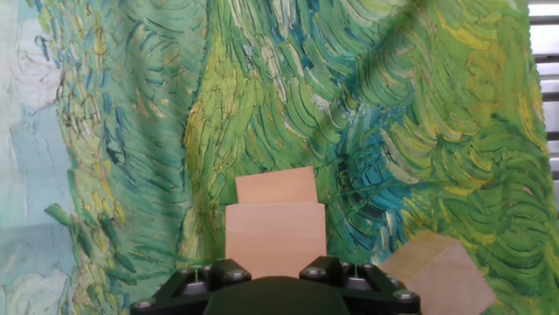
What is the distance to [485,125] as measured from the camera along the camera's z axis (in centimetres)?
39.2

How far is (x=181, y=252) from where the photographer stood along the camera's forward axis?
34.1 cm

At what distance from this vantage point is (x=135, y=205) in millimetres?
340

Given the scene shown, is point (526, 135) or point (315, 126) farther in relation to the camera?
point (526, 135)

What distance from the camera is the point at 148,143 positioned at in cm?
34.5

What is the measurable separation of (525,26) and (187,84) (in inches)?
13.51

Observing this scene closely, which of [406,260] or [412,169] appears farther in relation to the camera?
[412,169]

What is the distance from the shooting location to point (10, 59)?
338 mm

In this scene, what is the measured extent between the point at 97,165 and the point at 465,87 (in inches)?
13.83

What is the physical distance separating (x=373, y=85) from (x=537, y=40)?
0.604 ft

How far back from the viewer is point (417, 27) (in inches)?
15.27

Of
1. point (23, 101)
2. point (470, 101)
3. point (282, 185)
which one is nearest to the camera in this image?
point (282, 185)

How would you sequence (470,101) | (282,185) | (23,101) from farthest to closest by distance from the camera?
(470,101) → (23,101) → (282,185)

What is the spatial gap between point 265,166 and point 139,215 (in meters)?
0.12

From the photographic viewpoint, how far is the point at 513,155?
0.39 meters

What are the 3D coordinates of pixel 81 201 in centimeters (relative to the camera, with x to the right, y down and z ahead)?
(-16.9, 4.0, 33.5)

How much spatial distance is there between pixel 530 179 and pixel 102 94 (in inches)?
16.27

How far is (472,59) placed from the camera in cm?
39.5

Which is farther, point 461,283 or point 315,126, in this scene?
point 315,126

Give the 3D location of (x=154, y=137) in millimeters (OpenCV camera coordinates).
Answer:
(-112, -14, 346)

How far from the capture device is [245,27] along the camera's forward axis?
36.6 centimetres

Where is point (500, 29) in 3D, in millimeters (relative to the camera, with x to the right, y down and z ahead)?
(222, -126, 401)

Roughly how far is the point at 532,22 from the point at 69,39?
0.45 meters
